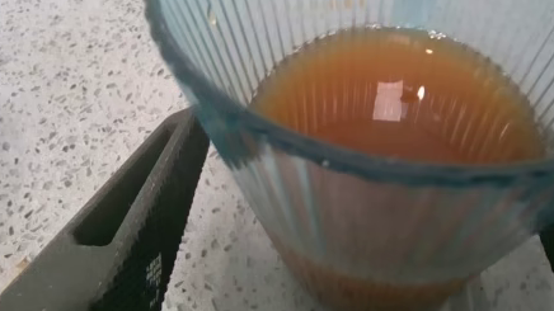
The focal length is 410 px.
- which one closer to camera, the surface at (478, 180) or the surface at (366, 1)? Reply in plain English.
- The surface at (478, 180) is in front.
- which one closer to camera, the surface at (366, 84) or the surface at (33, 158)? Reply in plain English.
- The surface at (366, 84) is in front.
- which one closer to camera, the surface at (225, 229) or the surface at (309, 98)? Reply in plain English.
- The surface at (309, 98) is in front.
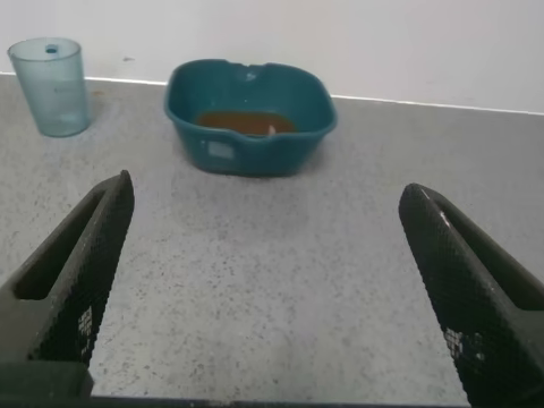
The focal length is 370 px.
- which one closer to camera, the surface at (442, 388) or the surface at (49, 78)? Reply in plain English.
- The surface at (442, 388) is in front.
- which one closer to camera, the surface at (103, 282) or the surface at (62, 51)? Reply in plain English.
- The surface at (103, 282) is in front.
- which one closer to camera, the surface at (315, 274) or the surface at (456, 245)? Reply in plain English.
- The surface at (456, 245) is in front.
